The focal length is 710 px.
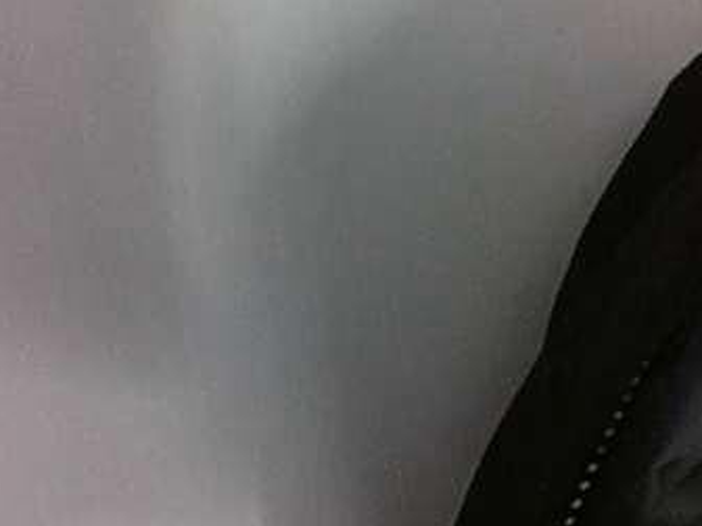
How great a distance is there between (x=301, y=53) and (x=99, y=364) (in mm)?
65

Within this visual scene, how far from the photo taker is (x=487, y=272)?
0.425 feet

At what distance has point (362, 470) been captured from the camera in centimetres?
12.7

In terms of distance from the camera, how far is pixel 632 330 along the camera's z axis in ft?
0.262

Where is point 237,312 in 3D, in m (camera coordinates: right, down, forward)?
(-0.020, 0.009, 0.122)

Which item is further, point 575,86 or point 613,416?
point 575,86

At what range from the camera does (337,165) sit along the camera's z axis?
4.89 inches

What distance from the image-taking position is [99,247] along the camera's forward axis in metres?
0.117

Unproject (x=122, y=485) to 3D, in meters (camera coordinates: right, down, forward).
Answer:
(-0.041, 0.040, 0.119)

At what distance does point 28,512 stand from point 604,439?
0.326 feet

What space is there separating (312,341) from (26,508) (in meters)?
0.062

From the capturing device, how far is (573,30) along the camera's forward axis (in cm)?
13.1

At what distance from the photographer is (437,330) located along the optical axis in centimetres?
12.8

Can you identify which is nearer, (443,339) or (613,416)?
(613,416)

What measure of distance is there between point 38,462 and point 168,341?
33 mm

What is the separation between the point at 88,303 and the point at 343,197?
0.048 metres

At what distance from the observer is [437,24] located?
0.415ft

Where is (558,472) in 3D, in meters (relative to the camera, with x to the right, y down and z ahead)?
(0.024, 0.025, 0.078)

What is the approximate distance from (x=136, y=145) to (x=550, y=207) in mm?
77

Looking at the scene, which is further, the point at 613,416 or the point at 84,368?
the point at 84,368

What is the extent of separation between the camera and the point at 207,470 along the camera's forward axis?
0.122 m
